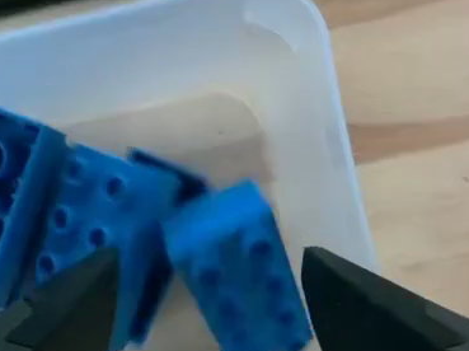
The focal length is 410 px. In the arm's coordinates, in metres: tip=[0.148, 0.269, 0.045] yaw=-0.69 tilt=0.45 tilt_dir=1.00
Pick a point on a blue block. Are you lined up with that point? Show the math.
Blue block: pixel (235, 275)
Going straight down, the gripper lands at: (218, 266)
Offset right in the picture ≈ 0.005 m
Offset up in the picture ≈ -0.003 m
Picture right, in the arm's axes = (cos(yaw), sin(yaw)) = (cos(-0.69), sin(-0.69)) = (0.771, -0.637)
Picture up, in the arm's axes = (-sin(yaw), cos(yaw)) = (0.637, 0.771)
Move = offset right × picture right + offset up × picture up = 0.005 × (0.771, -0.637) + (-0.003) × (0.637, 0.771) = (0.002, -0.005) m
Goal = tip + move = (0.148, 0.269) + (0.002, -0.005) = (0.150, 0.264) m
Length of the move = √(0.002² + (-0.005)²) = 0.005 m
Lined up (within 0.02 m)? 0.005 < 0.02, so yes
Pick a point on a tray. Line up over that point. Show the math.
Tray: pixel (305, 115)
Going straight down, the gripper lands at: (218, 266)
Offset right in the picture ≈ 0.037 m
Offset up in the picture ≈ 0.057 m
Picture right, in the arm's axes = (cos(yaw), sin(yaw)) = (cos(-0.69), sin(-0.69)) = (0.771, -0.637)
Picture up, in the arm's axes = (-sin(yaw), cos(yaw)) = (0.637, 0.771)
Move = offset right × picture right + offset up × picture up = 0.037 × (0.771, -0.637) + 0.057 × (0.637, 0.771) = (0.065, 0.020) m
Goal = tip + move = (0.148, 0.269) + (0.065, 0.020) = (0.213, 0.289) m
Length of the move = √(0.065² + 0.020²) = 0.068 m
Already lined up (within 0.02 m)? 0.068 ≥ 0.02, so no
